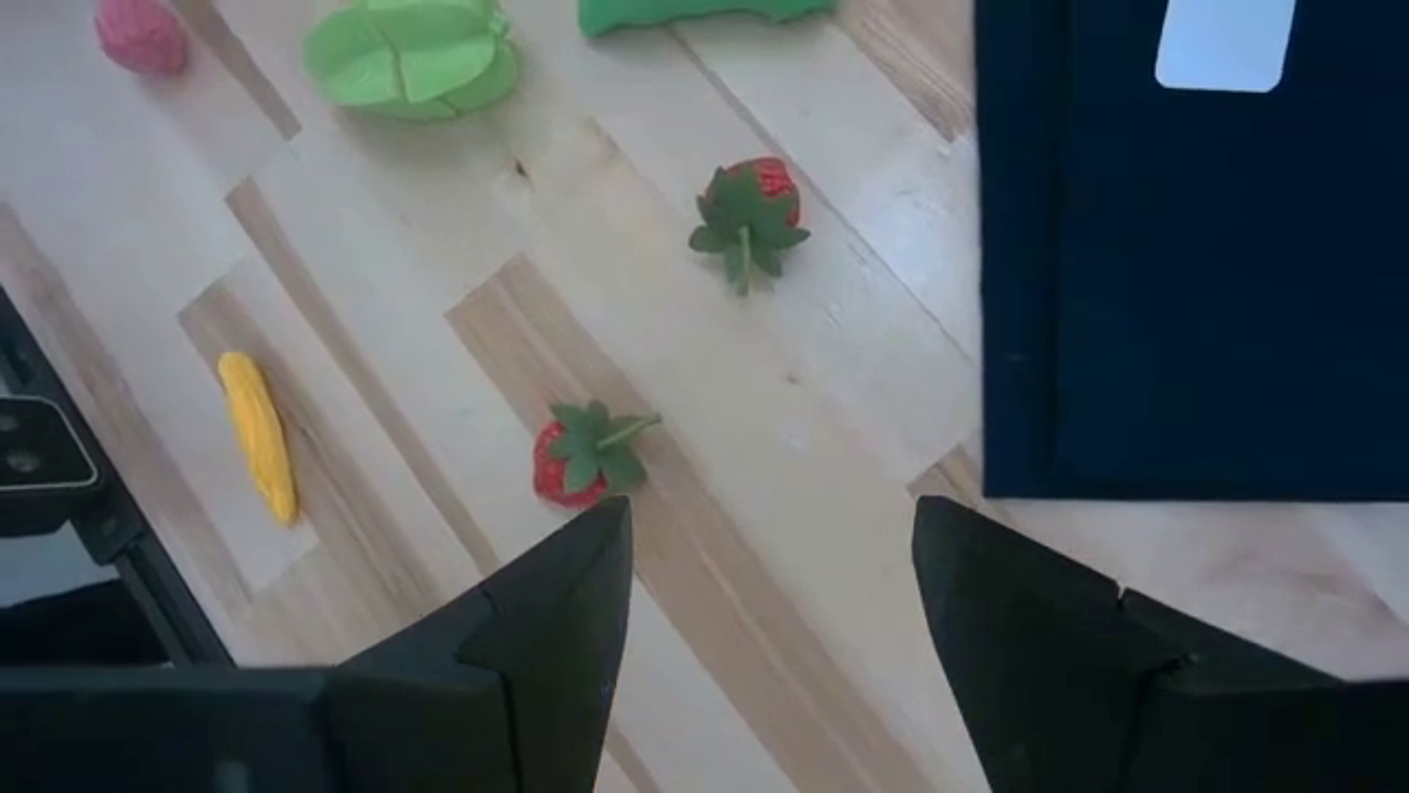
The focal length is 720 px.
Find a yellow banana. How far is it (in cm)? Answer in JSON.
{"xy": [252, 408], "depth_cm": 26.3}
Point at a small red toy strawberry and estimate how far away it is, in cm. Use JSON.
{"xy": [751, 208], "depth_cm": 22.5}
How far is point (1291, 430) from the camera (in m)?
0.21
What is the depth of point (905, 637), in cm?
23.4
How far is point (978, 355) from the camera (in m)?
0.24
